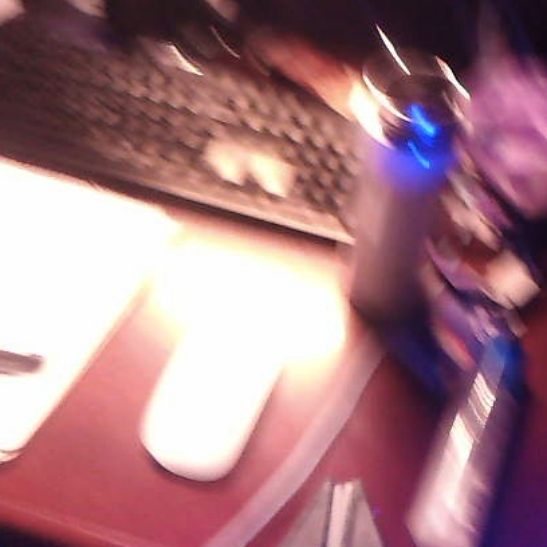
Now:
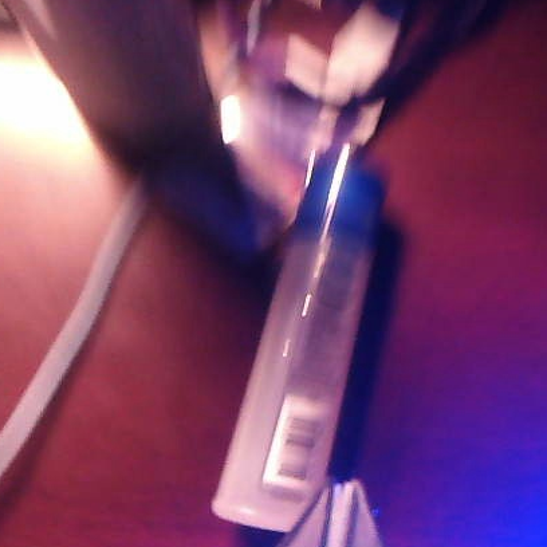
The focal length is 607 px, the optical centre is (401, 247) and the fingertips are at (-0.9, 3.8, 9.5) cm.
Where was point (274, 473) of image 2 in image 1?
[463, 519]
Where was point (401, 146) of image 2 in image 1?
[541, 343]
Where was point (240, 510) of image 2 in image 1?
[441, 537]
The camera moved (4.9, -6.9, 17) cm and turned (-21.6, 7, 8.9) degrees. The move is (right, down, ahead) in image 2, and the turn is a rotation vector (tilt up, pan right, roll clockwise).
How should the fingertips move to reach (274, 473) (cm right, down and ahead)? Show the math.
Same point in image 1: (463, 519)
Lens distortion: small
Corrected for the turn = (463, 519) rotated by (21.6, -7, -8.9) degrees = (407, 268)
Disparity in y = 268 − 473 = -205 px
Pixels from centre = 268 − 247 = 21 px
Depth = (focal length × move down − pixels from centre × move ahead) ÷ disparity = (607 × (-6.9) − 21 × 17) ÷ (-205) = (-4188.3 − 357) ÷ (-205) = -4545.3 ÷ (-205) = 22.2 cm
Right of the camera = (x − centre x) × depth ÷ focal length = (274 − 401) × 22.2 ÷ 607 = -4.6 cm
Down from the camera = (y − centre y) × depth ÷ focal length = (473 − 247) × 22.2 ÷ 607 = 8.3 cm
Offset = (right, down, depth) − fingertips = (-4.6, 8.3, 22.2) − (-0.9, 3.8, 9.5) = (-3.7, 4.5, 12.7) cm
If I closed now, would that point be between the fingertips? no
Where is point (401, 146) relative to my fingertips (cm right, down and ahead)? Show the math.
Same point in image 1: (541, 343)
Lens distortion: small
Corrected for the turn = (541, 343) rotated by (21.6, -7, -8.9) degrees = (461, 95)
Disparity in x = 461 − 401 = 60 px
Pixels from centre = 461 − 401 = 60 px
Depth = (focal length × move right − pixels from centre × move ahead) ÷ disparity = (607 × 4.9 − 60 × 17) ÷ 60 = (2974.3 − 1020) ÷ 60 = 1954.3 ÷ 60 = 32.6 cm
Right of the camera = (x − centre x) × depth ÷ focal length = (401 − 401) × 32.6 ÷ 607 = 0.0 cm
Down from the camera = (y − centre y) × depth ÷ focal length = (146 − 247) × 32.6 ÷ 607 = -5.4 cm
Offset = (right, down, depth) − fingertips = (0.0, -5.4, 32.6) − (-0.9, 3.8, 9.5) = (0.9, -9.2, 23.1) cm
If I closed now, would that point be between the fingertips? no
